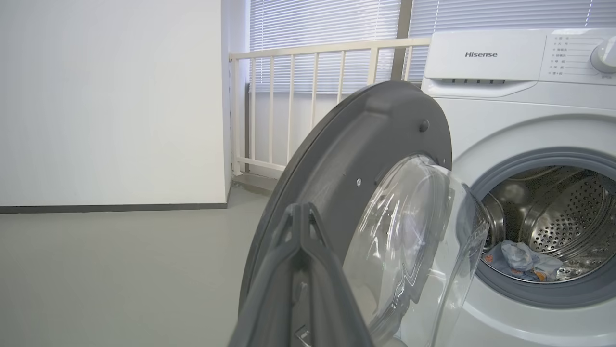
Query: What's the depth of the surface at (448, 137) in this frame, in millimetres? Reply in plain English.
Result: The range from the camera to the surface at (448, 137) is 320 mm.
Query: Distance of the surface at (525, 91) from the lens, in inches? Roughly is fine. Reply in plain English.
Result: The z-distance from the camera to the surface at (525, 91) is 16 in.
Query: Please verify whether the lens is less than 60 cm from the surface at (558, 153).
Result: yes
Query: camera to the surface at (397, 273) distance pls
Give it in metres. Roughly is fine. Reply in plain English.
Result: Relative to the camera, the surface at (397, 273) sits at a depth of 0.21 m.
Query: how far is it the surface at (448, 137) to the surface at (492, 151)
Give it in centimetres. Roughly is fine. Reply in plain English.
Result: As the crow flies, the surface at (448, 137) to the surface at (492, 151) is 20 cm.
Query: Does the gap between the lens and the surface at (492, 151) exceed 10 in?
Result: yes
